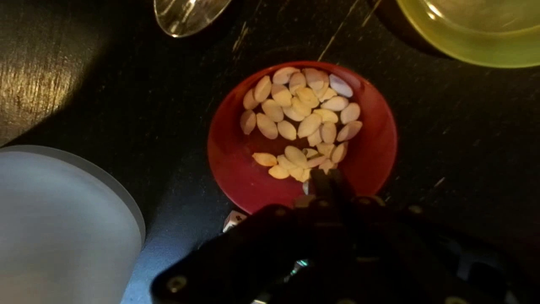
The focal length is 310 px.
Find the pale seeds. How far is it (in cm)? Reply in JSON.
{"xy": [309, 125], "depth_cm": 21.9}
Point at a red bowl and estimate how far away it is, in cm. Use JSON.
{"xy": [247, 181], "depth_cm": 23.3}
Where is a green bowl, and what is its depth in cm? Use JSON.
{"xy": [473, 46], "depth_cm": 19.6}
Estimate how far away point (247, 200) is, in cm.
22.3
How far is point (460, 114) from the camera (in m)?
0.230
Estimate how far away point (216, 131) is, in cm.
21.1
